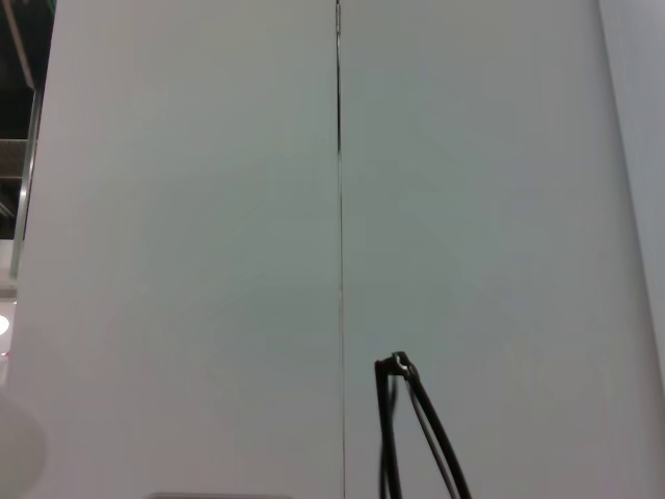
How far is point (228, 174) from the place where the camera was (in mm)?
654

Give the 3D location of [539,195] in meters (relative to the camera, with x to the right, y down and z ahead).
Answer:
(0.208, -0.057, 0.656)

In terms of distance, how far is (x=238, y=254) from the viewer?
637mm

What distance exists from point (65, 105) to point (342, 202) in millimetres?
307

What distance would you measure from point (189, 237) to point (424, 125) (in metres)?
0.271

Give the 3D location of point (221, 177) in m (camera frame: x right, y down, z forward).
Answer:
(-0.122, -0.077, 0.653)

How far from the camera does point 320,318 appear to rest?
0.624 m

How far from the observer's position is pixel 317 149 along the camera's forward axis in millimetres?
661

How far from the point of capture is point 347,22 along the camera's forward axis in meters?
0.692

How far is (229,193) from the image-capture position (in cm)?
65.0

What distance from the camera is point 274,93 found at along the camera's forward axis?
0.674m

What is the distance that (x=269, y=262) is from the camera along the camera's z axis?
63.5 cm

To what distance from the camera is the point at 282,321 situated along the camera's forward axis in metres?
0.623

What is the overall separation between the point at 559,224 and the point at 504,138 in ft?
0.348

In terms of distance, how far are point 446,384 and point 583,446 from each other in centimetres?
14.1

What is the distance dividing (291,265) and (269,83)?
0.657 feet

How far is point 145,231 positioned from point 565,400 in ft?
1.470

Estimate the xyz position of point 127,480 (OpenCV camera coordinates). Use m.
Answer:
(-0.199, 0.215, 0.594)
